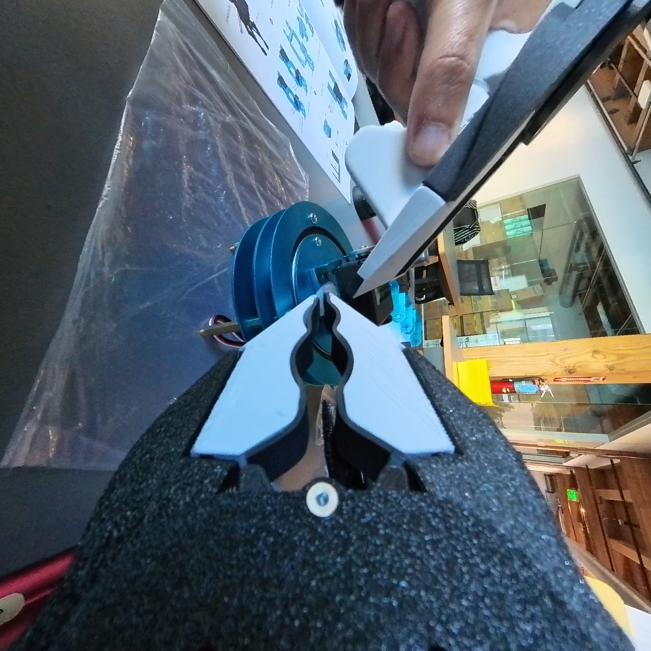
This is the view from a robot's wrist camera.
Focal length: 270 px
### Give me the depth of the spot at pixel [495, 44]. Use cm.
It's about 11.2 cm away.

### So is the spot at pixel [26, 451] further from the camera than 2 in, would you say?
Yes.

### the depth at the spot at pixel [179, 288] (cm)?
17.0 cm.

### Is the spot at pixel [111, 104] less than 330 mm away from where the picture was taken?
Yes.

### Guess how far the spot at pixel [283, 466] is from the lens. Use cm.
7.3 cm.

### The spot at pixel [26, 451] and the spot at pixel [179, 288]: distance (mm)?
Roughly 100 mm in a straight line.

